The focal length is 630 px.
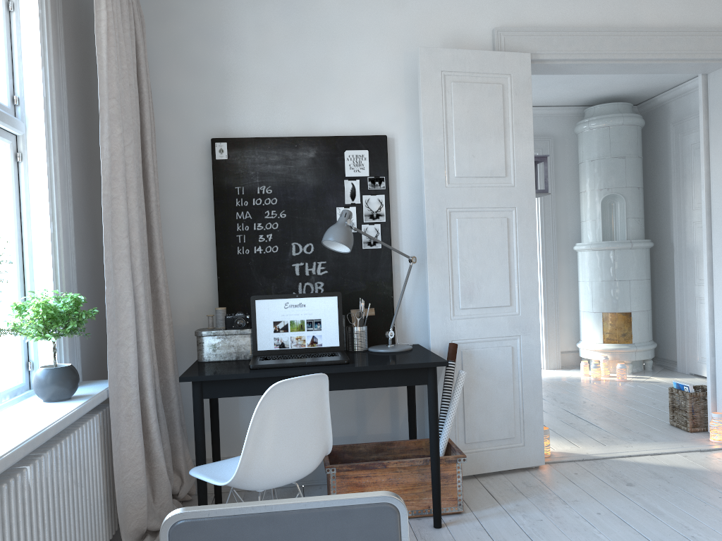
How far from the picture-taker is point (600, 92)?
617 centimetres

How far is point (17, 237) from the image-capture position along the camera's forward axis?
7.80 feet

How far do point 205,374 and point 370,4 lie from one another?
7.25 feet

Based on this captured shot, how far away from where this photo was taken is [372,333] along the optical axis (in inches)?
135

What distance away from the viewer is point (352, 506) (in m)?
1.08

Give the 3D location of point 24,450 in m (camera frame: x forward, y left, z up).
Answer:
(1.69, 0.91, -0.46)

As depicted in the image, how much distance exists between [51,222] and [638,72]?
3404 mm

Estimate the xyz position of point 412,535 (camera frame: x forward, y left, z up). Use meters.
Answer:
(2.76, -0.23, -1.12)

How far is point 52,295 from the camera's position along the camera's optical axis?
245cm

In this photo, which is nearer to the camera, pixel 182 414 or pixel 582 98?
pixel 182 414

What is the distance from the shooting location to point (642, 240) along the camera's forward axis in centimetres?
622

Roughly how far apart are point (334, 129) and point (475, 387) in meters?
1.62

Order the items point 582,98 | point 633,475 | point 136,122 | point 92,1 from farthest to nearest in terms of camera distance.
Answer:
point 582,98 → point 633,475 → point 92,1 → point 136,122

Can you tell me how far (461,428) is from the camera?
3.42 meters

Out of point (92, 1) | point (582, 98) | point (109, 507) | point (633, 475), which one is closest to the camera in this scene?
point (109, 507)

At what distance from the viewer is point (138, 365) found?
8.78ft

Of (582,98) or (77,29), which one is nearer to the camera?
(77,29)

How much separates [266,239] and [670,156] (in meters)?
4.84

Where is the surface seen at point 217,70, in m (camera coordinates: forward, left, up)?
(3.38, 0.78, 1.14)

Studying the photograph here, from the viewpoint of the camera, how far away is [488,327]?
345 cm

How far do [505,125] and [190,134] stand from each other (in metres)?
1.73

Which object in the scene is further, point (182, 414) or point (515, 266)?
point (515, 266)

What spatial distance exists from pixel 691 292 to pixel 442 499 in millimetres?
4283
